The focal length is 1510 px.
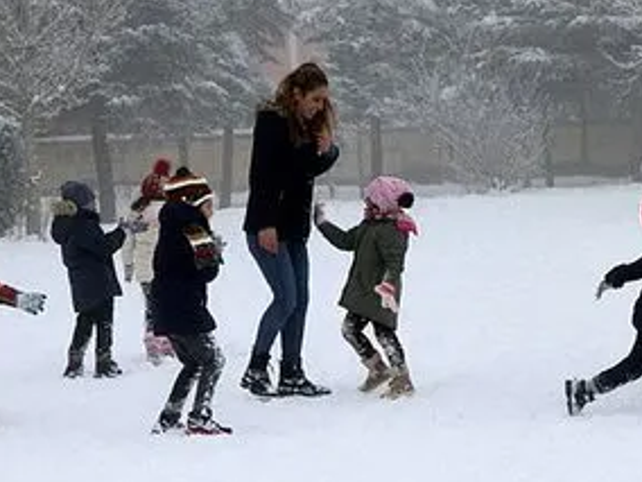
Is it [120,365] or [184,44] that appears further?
[184,44]

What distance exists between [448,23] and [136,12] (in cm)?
1124

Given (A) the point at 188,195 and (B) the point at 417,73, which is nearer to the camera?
(A) the point at 188,195

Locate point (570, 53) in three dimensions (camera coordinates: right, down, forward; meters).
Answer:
(6.21, -4.68, 37.41)

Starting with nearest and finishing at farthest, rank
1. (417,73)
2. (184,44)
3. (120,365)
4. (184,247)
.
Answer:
(184,247) → (120,365) → (184,44) → (417,73)

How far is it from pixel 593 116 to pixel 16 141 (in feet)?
83.0

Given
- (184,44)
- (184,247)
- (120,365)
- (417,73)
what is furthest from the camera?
(417,73)

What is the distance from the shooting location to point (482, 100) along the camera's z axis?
116ft

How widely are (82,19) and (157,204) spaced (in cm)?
1754

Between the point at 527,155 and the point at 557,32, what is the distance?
3832 millimetres

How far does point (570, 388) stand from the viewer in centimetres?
824

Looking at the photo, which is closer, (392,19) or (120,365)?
(120,365)

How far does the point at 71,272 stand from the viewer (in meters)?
11.0

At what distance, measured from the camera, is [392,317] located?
932 cm

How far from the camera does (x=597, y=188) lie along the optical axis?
3069 cm

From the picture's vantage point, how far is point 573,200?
2752 cm

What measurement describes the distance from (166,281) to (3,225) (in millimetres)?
14737

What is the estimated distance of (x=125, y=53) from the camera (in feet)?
111

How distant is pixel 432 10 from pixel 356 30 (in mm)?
2214

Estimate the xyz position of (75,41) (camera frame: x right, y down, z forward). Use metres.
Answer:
(-4.41, -3.58, 27.68)

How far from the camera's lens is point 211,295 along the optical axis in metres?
16.9

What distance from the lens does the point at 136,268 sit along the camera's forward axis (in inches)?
482

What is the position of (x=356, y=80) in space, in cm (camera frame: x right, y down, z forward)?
(99, -452, 4266)
